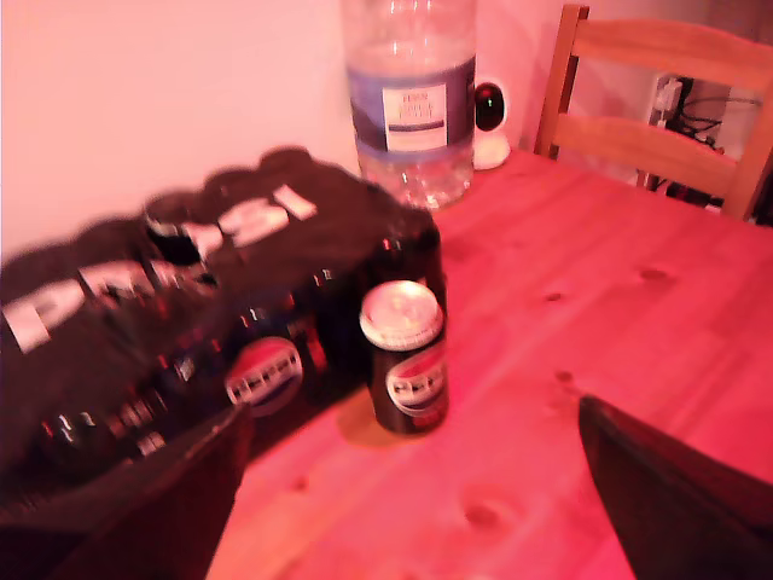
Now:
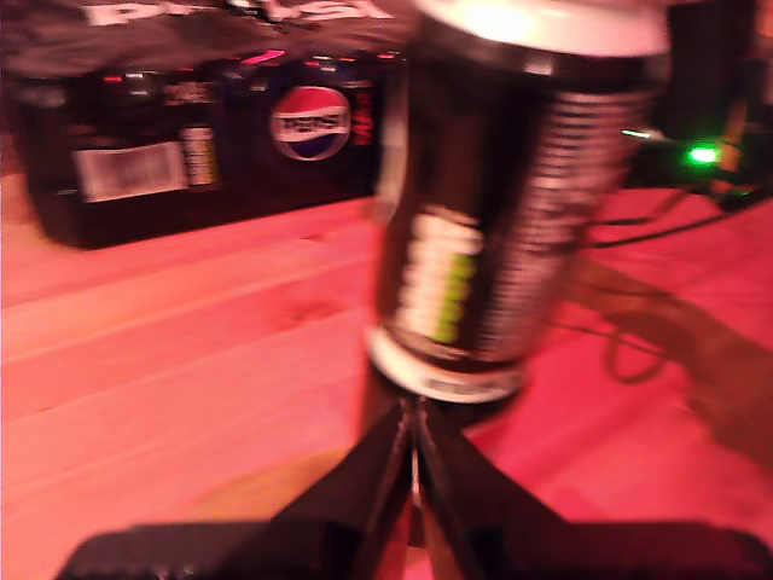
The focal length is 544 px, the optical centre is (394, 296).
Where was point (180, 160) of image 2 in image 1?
hidden
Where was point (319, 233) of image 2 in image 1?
[301, 474]
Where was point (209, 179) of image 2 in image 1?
hidden
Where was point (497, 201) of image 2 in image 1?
moved
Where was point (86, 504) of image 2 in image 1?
out of view
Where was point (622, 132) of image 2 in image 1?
moved
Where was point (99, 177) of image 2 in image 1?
hidden
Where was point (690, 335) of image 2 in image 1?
hidden
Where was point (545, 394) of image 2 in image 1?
out of view
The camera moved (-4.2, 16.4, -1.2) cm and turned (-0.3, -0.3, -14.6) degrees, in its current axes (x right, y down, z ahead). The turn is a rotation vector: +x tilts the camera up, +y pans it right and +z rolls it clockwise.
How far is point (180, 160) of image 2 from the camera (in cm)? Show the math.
Match in image 1: hidden, so can't triangulate
Depth by eye ~ 38.5 cm
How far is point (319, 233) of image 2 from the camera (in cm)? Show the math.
Match in image 1: (301, 474)
Lens distortion: small
Corrected for the turn = (301, 474) rotated by (0.3, 0.3, 14.6) degrees = (263, 442)
Shift in y = 442 - 233 = 209 px
Pixels from centre = 442 - 296 = 146 px
Depth = (focal length * move down - pixels from centre * move ahead) / shift = (544 * 16.4 - 146 * (-1.2)) / 209 = (8921.6 - (-175.2)) / 209 = 9096.8 / 209 = 43.5 cm
